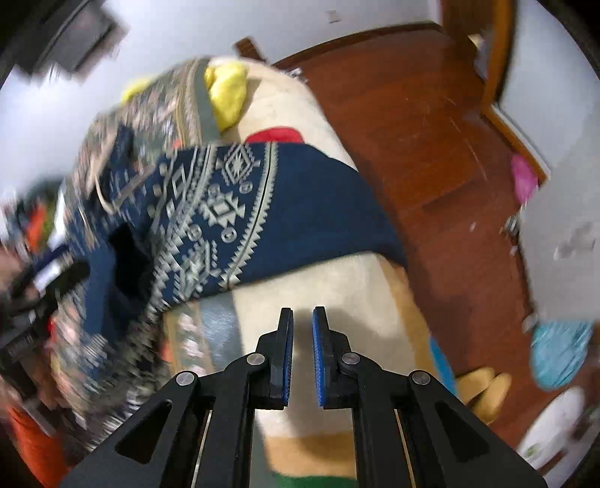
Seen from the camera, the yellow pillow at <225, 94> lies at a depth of 10.9 inches.
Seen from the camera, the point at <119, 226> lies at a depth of 5.4 inches.
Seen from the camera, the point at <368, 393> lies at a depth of 2.3 inches.
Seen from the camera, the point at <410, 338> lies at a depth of 5.5 inches.
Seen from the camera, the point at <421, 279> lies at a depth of 25.2 inches.
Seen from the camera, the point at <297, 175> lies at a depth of 7.5 inches.
